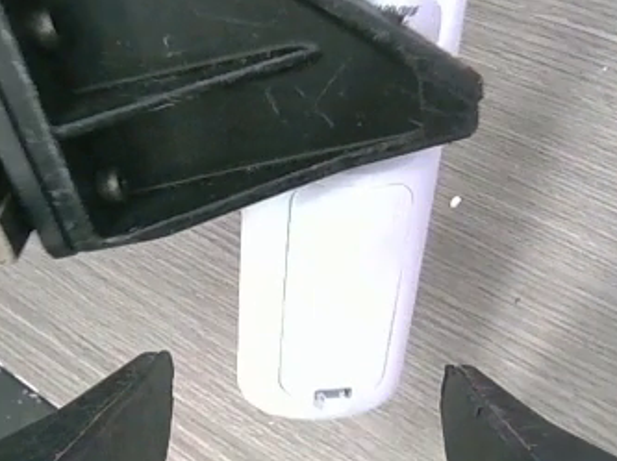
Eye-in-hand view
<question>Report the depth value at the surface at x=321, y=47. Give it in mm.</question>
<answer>About 131mm</answer>
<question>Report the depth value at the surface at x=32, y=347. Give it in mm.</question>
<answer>About 395mm</answer>
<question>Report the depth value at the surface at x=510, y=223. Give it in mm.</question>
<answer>About 317mm</answer>
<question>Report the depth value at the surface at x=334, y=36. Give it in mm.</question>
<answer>About 131mm</answer>
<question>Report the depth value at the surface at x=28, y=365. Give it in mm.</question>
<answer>About 394mm</answer>
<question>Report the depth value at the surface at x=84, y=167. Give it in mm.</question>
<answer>About 128mm</answer>
